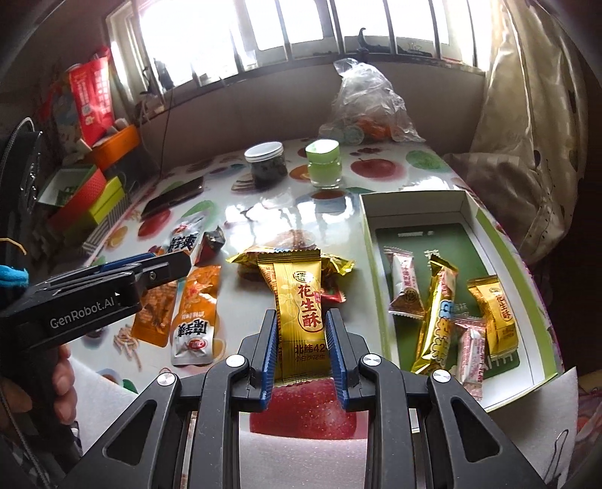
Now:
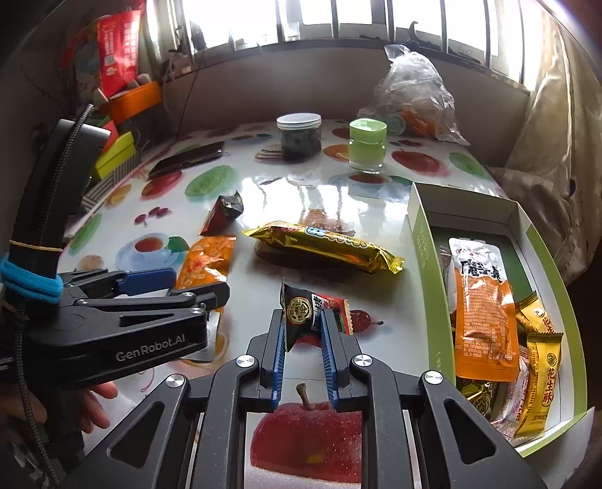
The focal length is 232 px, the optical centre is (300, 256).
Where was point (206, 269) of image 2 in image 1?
[200, 295]
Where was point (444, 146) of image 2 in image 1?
[403, 146]
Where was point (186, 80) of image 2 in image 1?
[160, 120]
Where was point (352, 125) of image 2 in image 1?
[308, 149]
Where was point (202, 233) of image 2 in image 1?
[195, 264]
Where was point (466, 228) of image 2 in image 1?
[418, 223]
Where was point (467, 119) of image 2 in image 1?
[427, 112]
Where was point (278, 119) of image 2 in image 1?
[246, 153]
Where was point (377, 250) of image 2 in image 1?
[328, 259]
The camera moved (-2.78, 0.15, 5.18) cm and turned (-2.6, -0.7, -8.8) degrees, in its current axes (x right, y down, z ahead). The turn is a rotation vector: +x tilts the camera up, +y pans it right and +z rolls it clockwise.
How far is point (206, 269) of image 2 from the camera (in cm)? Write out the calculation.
In image 1: (200, 295)
Lens distortion: too large to triangulate
Estimated depth ≈ 18.8 cm
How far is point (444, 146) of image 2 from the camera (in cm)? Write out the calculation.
In image 1: (403, 146)
Lens distortion: too large to triangulate
Estimated depth ≈ 36.1 cm
